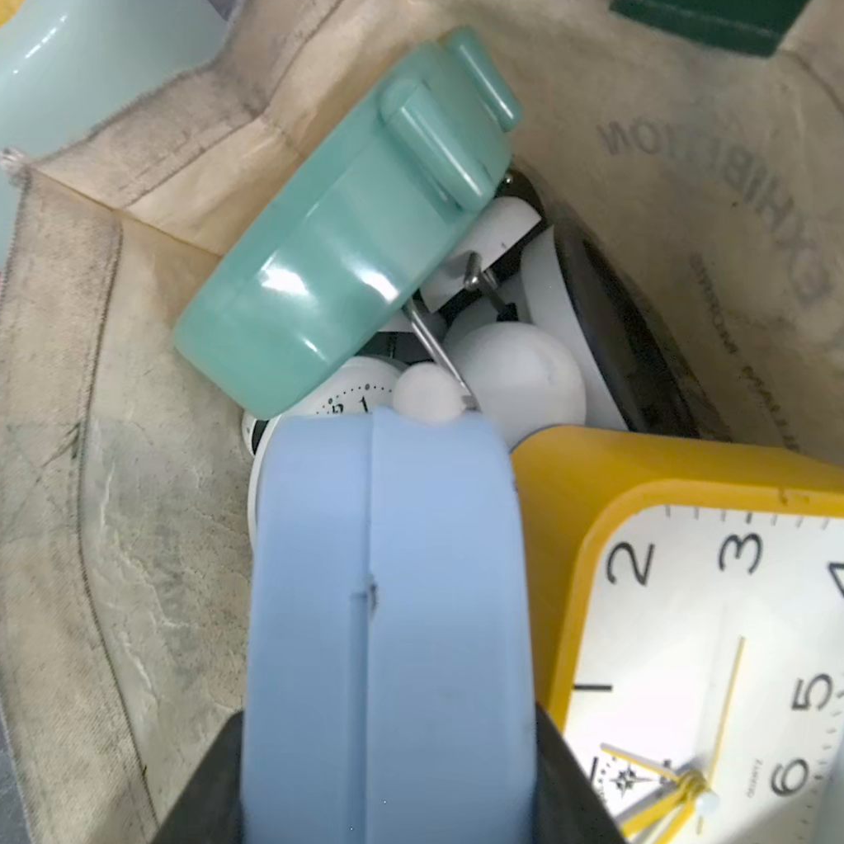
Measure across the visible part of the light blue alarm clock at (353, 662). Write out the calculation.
Physical size ≈ 3.8 cm
Opposite edges: (248, 662), (530, 662)
Size in pixels = 530 - 248 = 282 px
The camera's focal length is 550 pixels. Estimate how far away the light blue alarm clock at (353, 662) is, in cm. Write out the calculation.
Depth = focal length * physical size / size in pixels = 550 * 3.8 / 282 = 7.4 cm
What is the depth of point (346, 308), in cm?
14.5
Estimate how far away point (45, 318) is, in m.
0.156
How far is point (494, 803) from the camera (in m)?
0.070
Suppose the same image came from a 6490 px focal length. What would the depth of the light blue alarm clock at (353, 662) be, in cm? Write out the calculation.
Depth = focal length * physical size / size in pixels = 6490 * 3.8 / 282 = 87.5 cm
